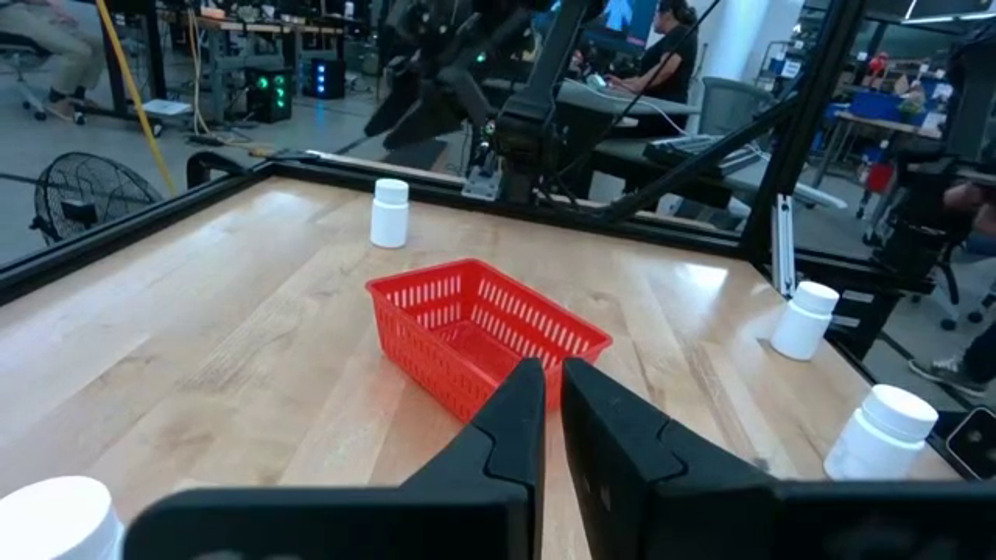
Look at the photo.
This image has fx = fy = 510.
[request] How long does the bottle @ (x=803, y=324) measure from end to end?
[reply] roughly 75 millimetres
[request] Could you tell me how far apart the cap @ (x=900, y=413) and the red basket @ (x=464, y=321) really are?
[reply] roughly 315 millimetres
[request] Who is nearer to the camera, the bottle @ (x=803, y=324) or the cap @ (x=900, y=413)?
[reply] the cap
